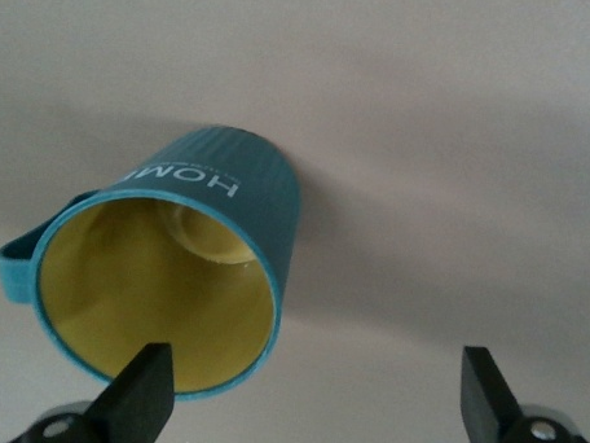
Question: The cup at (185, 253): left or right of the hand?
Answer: Left

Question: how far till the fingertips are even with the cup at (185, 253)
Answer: 9.7 centimeters

